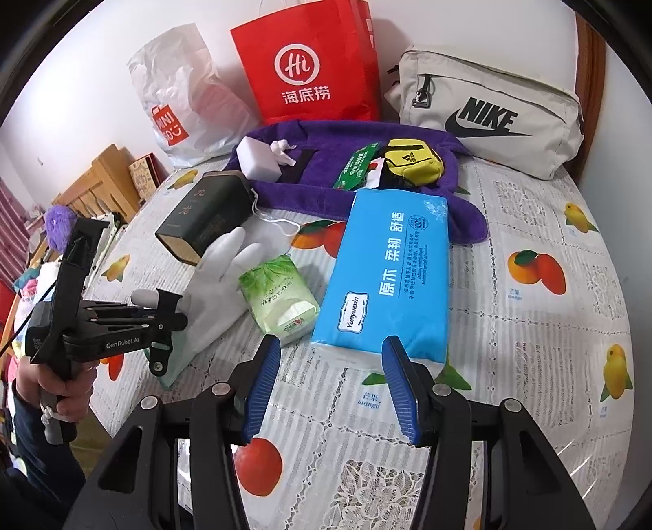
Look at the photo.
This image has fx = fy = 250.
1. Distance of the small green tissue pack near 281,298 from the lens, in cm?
It's roughly 21.0 centimetres from the lens.
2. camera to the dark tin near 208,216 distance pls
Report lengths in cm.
The depth is 25.7 centimetres.
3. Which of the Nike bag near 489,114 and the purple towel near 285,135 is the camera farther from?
The more distant is the purple towel.
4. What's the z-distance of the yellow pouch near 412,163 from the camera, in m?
It's about 0.290 metres away.
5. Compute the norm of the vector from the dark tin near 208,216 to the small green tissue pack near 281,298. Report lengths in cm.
approx 14.0 centimetres
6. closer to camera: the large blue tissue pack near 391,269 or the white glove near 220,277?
It looks like the large blue tissue pack is nearer.
